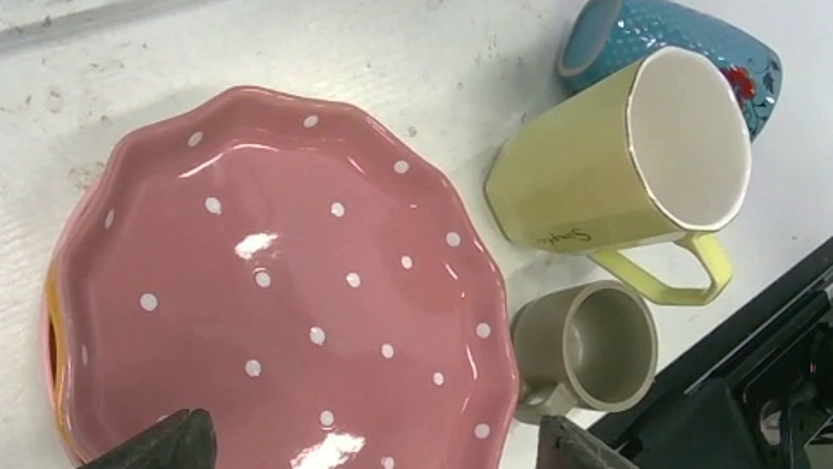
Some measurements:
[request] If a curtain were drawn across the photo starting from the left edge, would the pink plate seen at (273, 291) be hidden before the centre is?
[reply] yes
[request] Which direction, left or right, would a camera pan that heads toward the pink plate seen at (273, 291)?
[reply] left
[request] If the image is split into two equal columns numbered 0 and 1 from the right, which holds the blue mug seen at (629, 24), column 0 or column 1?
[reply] column 0
